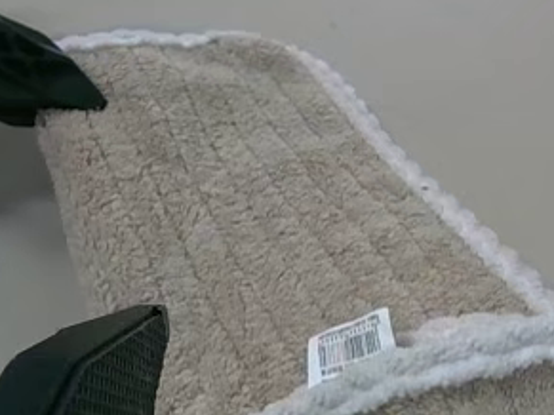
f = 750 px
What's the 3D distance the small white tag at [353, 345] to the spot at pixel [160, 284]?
2.3 inches
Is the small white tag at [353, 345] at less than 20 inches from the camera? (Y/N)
Y
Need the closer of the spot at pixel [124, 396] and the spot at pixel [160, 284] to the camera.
The spot at pixel [124, 396]
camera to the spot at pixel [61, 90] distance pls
10.1 inches
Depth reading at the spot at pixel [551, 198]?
9.1 inches
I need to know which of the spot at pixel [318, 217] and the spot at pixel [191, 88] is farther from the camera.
The spot at pixel [191, 88]
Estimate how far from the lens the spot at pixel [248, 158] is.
9.6 inches
